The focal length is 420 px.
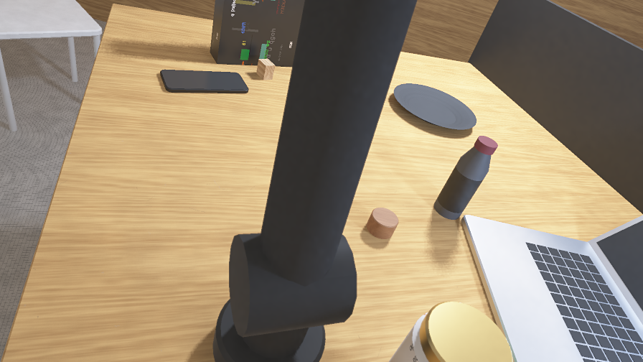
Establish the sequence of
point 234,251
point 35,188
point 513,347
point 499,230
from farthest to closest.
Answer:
1. point 35,188
2. point 499,230
3. point 513,347
4. point 234,251

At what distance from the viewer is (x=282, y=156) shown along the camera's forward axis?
0.272 metres

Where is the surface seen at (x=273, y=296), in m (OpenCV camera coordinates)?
(-0.035, 0.085, 0.306)

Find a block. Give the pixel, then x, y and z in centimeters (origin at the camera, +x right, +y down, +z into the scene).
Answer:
(265, 69), at (-11.4, -22.9, 85.5)

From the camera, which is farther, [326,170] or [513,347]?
[513,347]

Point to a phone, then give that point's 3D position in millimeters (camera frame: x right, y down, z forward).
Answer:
(203, 82), at (-221, -184, 780)

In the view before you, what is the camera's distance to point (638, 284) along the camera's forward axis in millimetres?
602

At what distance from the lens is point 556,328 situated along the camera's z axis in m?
0.523

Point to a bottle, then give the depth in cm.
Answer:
(465, 179), 61.7 cm

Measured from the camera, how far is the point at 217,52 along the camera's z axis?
0.861m

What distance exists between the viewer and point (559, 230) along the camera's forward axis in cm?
71.9

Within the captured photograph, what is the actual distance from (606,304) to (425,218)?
269mm

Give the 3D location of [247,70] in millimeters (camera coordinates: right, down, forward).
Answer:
(-158, -235, 886)

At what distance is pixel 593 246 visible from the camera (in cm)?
68.3

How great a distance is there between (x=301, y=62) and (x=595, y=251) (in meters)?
0.656

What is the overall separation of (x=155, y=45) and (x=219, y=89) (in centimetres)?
20.9

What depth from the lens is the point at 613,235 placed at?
2.199 feet

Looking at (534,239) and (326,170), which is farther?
(534,239)

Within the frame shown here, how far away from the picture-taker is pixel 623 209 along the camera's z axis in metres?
0.841

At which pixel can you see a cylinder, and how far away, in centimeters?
(382, 223), 57.2 centimeters

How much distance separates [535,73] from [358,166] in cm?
102.9
